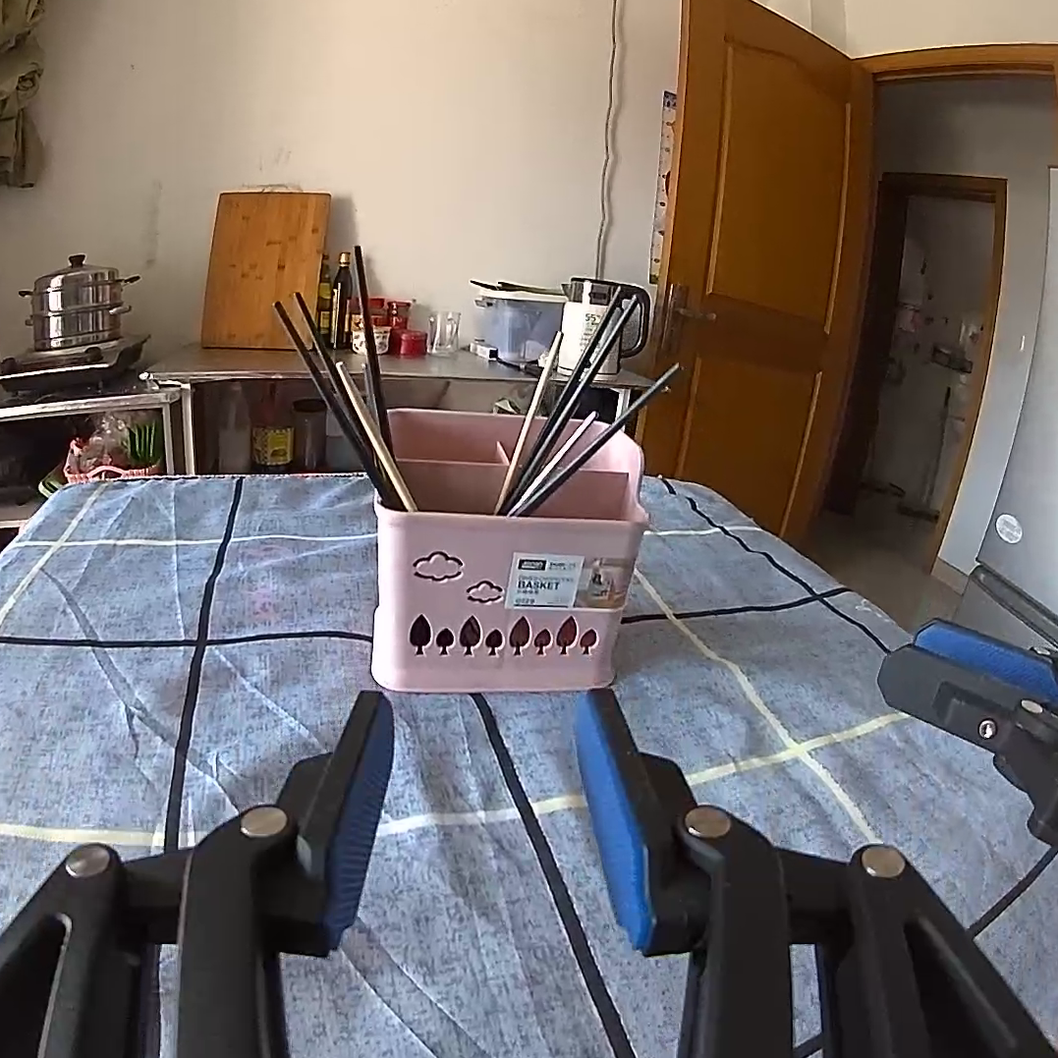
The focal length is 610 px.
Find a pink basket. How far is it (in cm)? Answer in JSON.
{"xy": [487, 604], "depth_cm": 32.5}
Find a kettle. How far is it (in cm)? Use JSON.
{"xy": [590, 299], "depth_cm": 128.9}
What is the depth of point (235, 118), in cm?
121.9
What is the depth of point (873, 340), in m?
2.691
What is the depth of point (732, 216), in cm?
134.4
